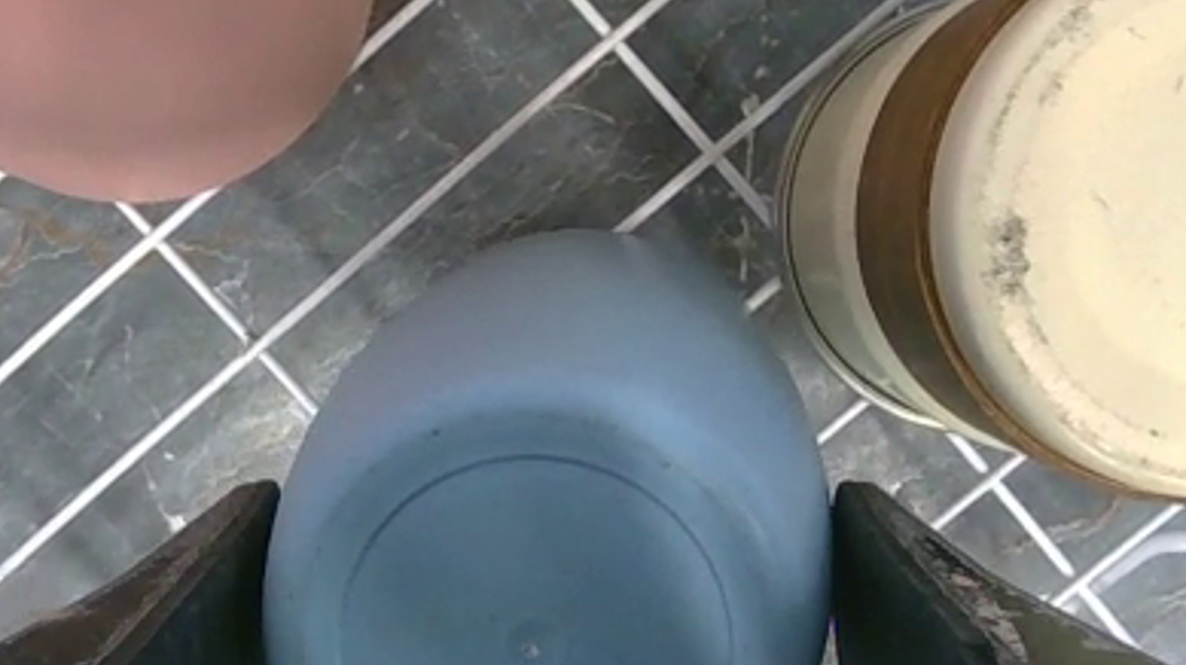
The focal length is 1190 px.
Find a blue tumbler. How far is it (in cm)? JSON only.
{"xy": [547, 632], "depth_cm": 11.2}
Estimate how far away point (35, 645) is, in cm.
9.5
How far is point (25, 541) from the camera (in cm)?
26.3
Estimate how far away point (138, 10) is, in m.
0.135
